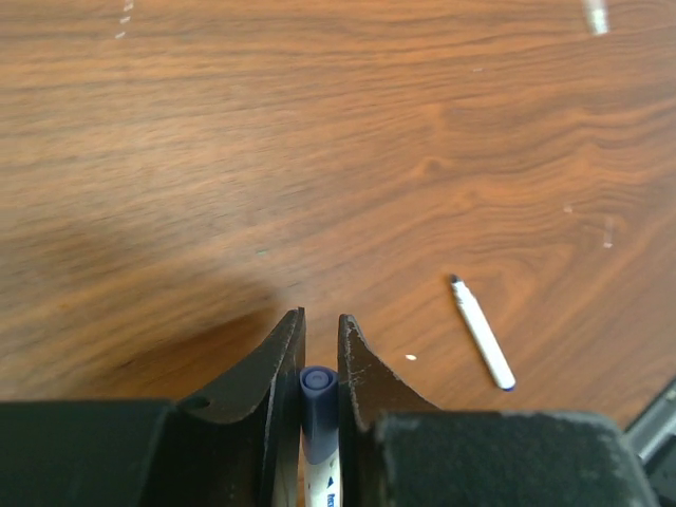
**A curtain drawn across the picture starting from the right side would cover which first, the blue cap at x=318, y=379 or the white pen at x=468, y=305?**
the white pen

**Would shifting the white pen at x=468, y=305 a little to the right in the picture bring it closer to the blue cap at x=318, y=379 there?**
no

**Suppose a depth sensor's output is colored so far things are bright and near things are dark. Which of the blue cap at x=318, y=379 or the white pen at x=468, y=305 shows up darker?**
the blue cap

